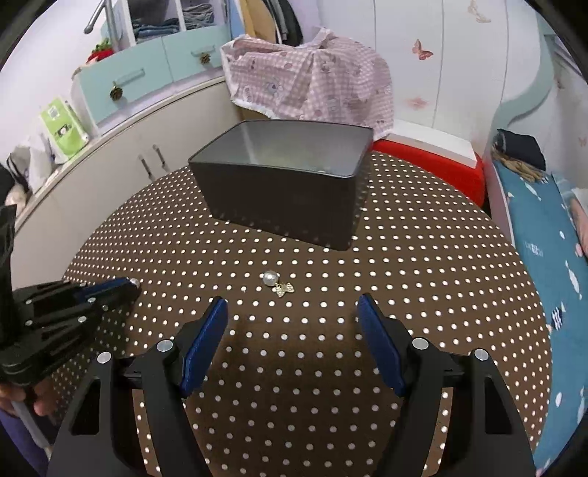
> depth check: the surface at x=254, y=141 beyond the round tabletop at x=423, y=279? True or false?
True.
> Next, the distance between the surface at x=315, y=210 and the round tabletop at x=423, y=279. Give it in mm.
98 mm.
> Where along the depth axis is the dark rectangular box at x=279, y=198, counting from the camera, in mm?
163 mm.
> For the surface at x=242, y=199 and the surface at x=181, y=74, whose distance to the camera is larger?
The surface at x=181, y=74.
